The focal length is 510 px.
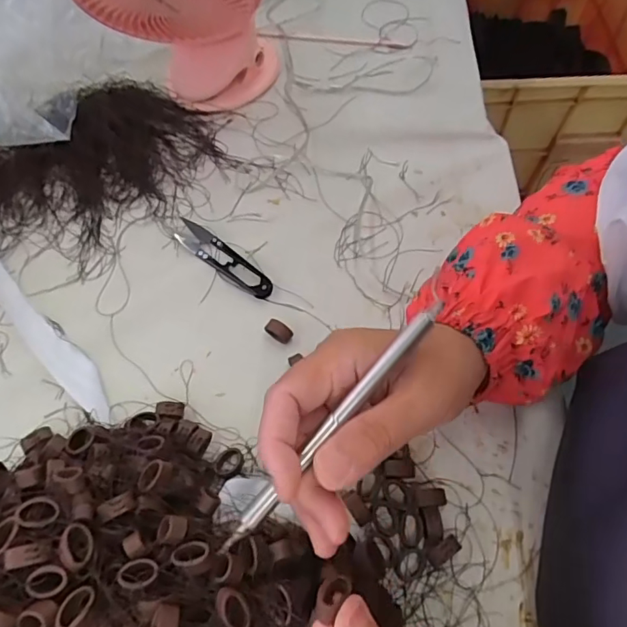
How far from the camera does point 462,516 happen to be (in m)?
0.319

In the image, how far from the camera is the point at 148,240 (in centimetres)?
42.4

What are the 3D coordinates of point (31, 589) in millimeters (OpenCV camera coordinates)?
(-138, 135, 249)

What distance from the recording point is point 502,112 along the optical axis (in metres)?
0.965

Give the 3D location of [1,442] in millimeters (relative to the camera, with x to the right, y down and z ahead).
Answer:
(-215, 89, 349)

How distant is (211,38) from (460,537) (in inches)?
17.22

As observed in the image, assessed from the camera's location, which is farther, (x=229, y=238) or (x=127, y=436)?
(x=229, y=238)

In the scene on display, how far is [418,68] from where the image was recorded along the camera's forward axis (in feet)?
1.565

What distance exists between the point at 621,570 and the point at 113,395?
320 mm

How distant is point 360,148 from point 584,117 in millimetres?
739

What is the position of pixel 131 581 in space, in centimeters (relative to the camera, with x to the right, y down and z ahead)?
(-9.4, 13.8, 26.1)

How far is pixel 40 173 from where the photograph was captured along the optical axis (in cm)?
43.7

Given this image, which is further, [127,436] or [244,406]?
[244,406]

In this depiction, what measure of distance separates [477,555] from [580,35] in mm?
1724

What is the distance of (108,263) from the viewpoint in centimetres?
41.4

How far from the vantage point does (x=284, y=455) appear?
21.5 centimetres

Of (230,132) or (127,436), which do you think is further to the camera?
(230,132)

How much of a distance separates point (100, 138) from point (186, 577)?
1.145 feet

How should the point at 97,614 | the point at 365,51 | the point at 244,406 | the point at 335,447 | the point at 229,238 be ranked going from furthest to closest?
the point at 365,51 > the point at 229,238 > the point at 244,406 > the point at 97,614 > the point at 335,447

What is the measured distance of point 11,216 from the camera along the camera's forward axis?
429 millimetres

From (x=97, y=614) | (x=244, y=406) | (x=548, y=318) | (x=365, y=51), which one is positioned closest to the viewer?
(x=97, y=614)

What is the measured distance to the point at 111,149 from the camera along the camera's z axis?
0.437m

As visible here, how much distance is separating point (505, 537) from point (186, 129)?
0.411 metres
